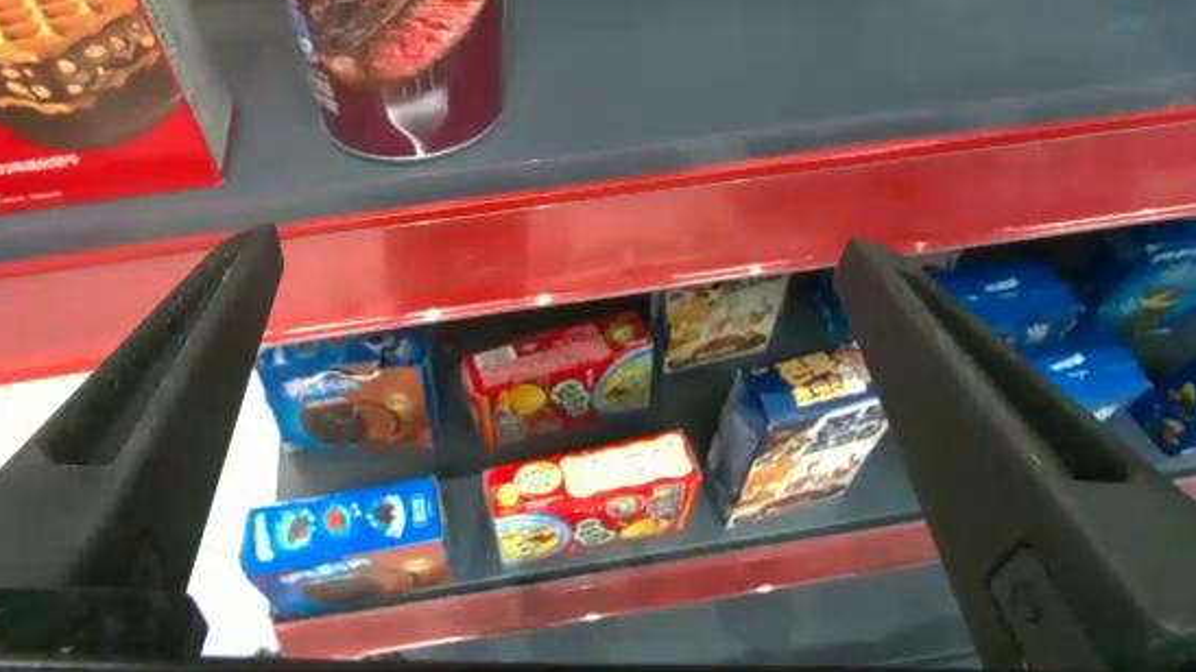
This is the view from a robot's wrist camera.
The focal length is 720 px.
- With col = int(2 * x / width), which index would the waffle box located at <9, 70> get, column 0 or column 1?
- column 0
- The waffle box located at <9, 70> never gets reached by a sideways scan starting at the image centre if the scan goes which way, left or right?
- right
